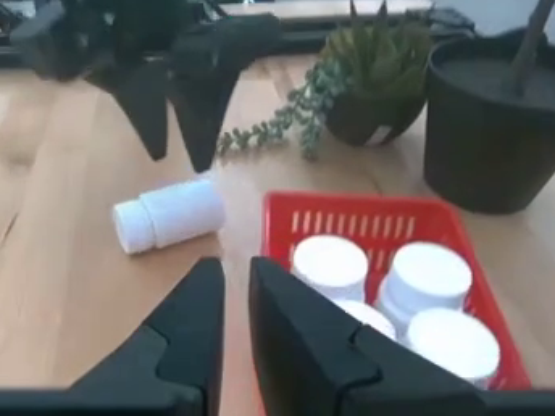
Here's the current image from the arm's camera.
Which object has the greater depth, the spot at (x=315, y=170) or the spot at (x=213, y=308)? the spot at (x=315, y=170)
Which object has the greater depth, the spot at (x=116, y=241) or the spot at (x=183, y=315)? the spot at (x=116, y=241)
Which object has the greater depth, the spot at (x=483, y=220) or the spot at (x=213, y=387)? the spot at (x=483, y=220)
How far away from the viewer does the spot at (x=175, y=244) sit? about 36.9 cm
